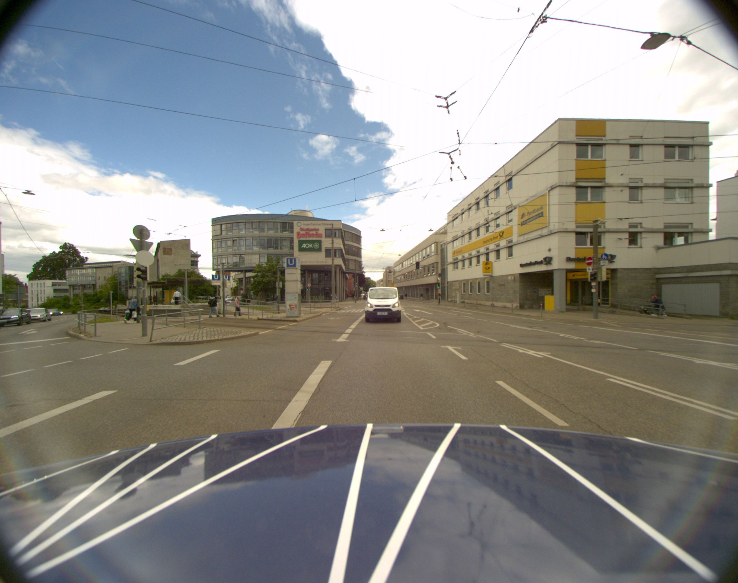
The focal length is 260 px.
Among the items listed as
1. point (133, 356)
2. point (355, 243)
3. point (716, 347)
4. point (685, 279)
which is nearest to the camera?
point (133, 356)

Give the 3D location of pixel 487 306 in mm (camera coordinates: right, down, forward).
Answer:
(13144, 1366, 29176)

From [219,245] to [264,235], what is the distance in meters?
12.0

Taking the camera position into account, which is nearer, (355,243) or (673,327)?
(673,327)

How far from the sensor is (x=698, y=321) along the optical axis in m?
15.8

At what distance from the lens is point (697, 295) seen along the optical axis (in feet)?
59.2

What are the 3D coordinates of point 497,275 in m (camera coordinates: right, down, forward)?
(14.17, -2.07, 28.85)

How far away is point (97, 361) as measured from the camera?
272 inches

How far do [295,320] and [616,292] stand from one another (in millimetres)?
24572

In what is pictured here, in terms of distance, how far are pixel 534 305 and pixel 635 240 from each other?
348 inches

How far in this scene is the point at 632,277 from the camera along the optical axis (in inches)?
799

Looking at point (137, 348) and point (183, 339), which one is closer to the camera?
point (137, 348)

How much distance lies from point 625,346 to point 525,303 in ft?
59.5

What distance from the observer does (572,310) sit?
22182mm

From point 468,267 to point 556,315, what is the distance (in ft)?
60.5

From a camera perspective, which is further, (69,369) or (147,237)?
(147,237)

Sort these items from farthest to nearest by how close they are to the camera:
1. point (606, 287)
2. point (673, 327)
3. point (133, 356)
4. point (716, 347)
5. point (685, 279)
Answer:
1. point (606, 287)
2. point (685, 279)
3. point (673, 327)
4. point (716, 347)
5. point (133, 356)

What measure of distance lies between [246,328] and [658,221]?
3057cm

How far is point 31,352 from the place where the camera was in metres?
8.43

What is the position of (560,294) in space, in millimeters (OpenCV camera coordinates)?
(14781, -2, 20115)

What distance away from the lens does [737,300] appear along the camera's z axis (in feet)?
54.6

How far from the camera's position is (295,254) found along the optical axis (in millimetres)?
45245

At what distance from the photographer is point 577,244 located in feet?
65.6
